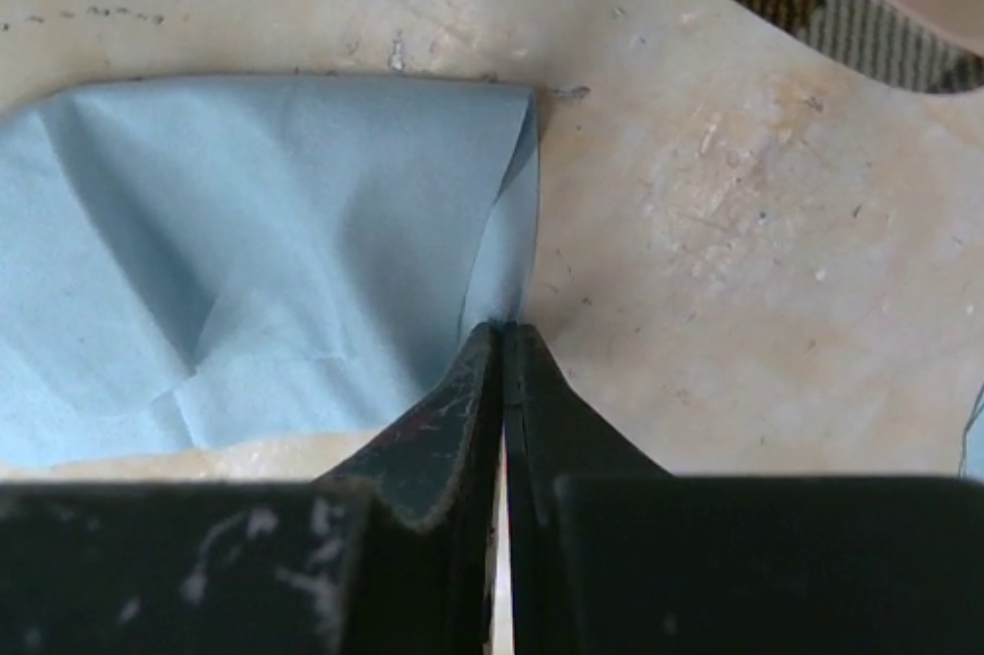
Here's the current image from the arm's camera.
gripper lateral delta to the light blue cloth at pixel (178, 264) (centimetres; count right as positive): -6.4
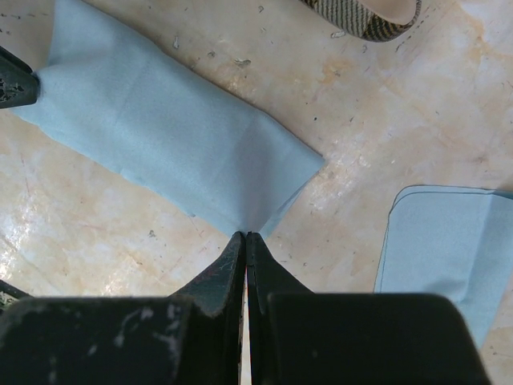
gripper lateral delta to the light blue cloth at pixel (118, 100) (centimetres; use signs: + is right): -5.5
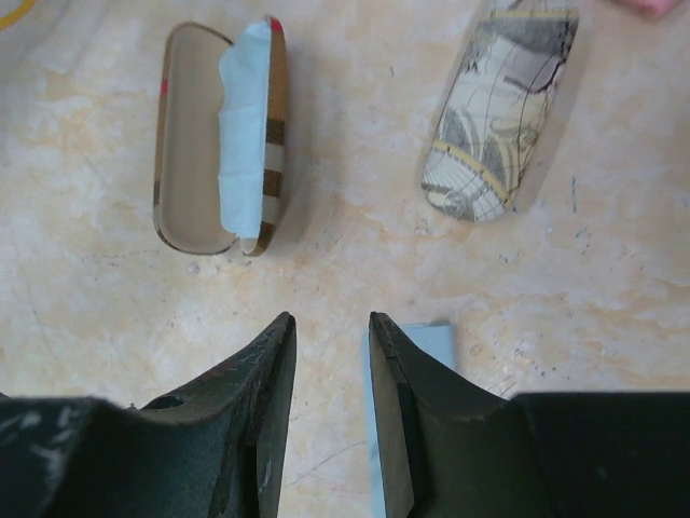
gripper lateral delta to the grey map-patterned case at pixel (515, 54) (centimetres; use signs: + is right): +10.8
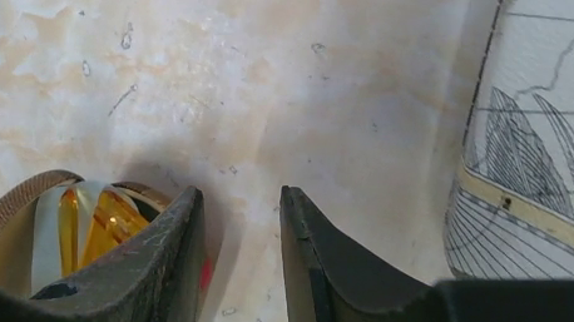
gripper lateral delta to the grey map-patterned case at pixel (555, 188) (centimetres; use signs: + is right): +7.1
